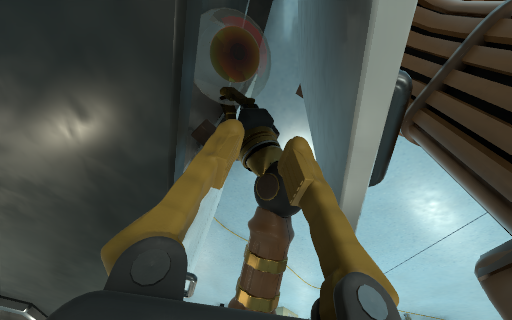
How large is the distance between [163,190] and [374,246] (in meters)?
1.746

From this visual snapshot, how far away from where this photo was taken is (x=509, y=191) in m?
0.221

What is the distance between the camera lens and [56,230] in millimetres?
185

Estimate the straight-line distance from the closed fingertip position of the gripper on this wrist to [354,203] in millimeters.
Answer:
86

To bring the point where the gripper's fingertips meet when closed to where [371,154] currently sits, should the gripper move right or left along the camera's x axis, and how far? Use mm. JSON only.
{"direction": "right", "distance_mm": 70}

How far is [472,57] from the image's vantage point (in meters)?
0.311

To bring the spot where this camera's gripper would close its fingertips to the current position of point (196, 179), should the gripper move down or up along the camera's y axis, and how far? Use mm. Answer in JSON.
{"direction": "down", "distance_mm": 17}

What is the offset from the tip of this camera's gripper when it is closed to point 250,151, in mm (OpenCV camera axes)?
(-12, -3, 140)

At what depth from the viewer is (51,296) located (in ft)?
1.060

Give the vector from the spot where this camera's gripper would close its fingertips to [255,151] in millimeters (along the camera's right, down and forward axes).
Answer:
(-5, -3, 132)

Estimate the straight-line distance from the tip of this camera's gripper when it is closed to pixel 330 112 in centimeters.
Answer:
8.7

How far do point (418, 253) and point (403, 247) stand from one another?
0.445ft

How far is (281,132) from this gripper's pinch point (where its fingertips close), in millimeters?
892

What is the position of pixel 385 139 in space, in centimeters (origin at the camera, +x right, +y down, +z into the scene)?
(11.0, -1.7, 16.7)

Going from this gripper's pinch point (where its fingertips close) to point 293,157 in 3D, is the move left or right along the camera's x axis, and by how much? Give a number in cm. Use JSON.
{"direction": "right", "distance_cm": 1.8}

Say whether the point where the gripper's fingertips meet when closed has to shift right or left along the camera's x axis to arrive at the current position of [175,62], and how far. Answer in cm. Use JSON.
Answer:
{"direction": "left", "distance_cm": 3.8}

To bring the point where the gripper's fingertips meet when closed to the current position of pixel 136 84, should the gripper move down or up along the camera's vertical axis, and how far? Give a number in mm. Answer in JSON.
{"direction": "up", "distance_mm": 26}

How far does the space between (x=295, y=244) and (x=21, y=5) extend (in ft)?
5.639

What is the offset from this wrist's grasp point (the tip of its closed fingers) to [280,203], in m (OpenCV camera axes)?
(0.024, 0.059, 0.093)

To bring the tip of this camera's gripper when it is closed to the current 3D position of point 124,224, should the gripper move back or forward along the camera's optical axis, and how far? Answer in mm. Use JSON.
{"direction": "forward", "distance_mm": 28}
